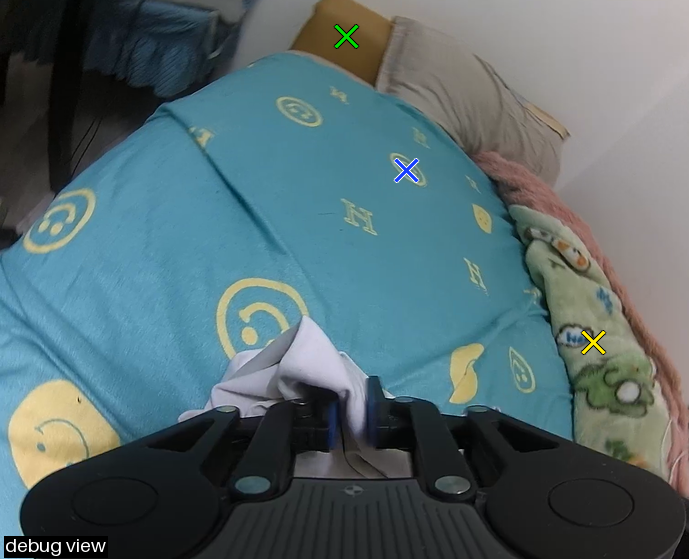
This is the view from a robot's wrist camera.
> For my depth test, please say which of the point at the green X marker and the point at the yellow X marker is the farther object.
It's the point at the green X marker.
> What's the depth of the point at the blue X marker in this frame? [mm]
Estimated at 543 mm.
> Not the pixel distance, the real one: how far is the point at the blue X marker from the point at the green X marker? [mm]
Estimated: 540 mm.
